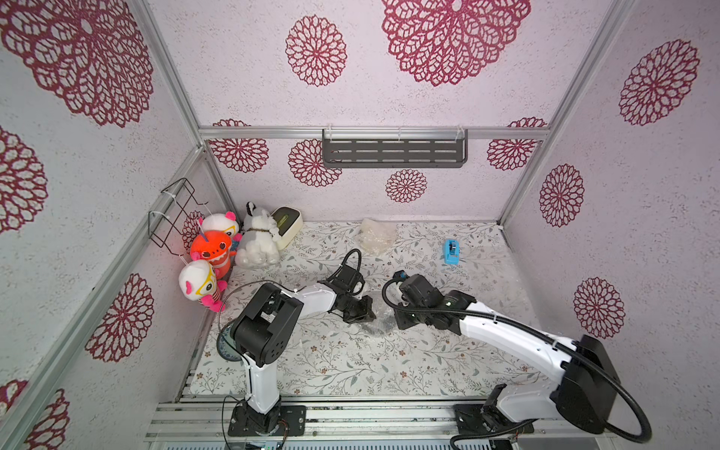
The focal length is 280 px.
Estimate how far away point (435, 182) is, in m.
1.13
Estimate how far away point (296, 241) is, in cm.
118.2
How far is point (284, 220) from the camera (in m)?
1.17
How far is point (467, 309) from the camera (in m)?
0.56
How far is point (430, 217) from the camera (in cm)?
127.9
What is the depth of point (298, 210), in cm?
119.1
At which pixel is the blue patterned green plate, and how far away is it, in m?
(228, 346), 0.508 m
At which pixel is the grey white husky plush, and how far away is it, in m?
(260, 233), 1.025 m
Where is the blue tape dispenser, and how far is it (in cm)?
(452, 248), 109.8 cm
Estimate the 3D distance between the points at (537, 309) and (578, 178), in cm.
45.4
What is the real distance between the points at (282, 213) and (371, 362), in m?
0.70
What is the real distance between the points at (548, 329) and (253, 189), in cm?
119.3
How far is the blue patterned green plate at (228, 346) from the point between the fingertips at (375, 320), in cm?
51.7
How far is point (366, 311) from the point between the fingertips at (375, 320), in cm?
11.0
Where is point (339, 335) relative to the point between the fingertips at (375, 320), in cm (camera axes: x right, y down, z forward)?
-12.2, 4.8, -1.1
